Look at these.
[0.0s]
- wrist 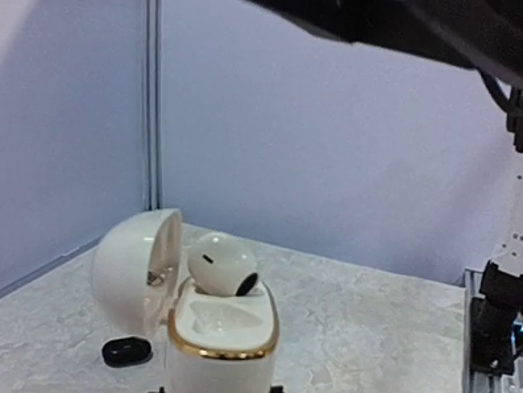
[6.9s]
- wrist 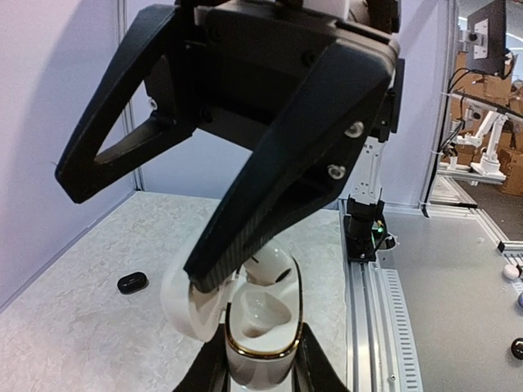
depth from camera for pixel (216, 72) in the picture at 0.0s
It's 92.8 cm away.
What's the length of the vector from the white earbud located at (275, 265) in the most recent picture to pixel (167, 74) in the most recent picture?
About 8.4 cm.
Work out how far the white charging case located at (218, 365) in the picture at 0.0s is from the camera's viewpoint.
I'd estimate 7.6 cm.
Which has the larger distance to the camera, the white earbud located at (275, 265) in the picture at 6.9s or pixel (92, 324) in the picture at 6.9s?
Farther: pixel (92, 324) in the picture at 6.9s
